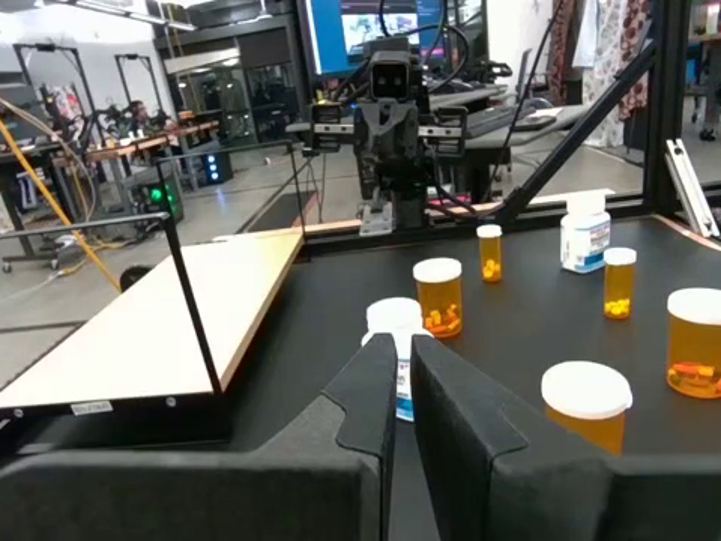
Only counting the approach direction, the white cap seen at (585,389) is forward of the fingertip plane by 0.13 m.
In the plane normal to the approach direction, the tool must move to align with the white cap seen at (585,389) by 0.11 m to the right and 0.09 m down.
